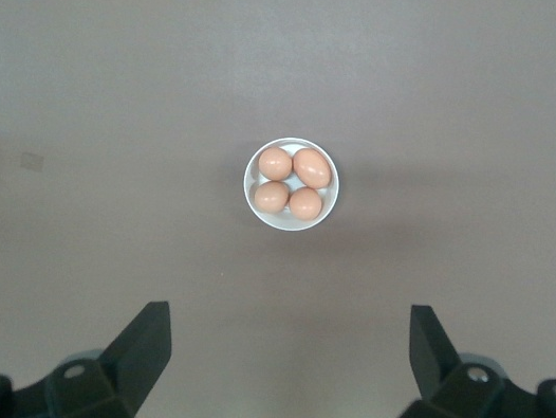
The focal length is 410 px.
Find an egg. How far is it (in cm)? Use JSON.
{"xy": [310, 164], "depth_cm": 51.1}
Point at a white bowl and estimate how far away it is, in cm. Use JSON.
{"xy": [283, 221], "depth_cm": 52.9}
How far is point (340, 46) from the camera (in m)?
0.533
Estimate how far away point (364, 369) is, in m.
0.605
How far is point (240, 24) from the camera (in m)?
0.529
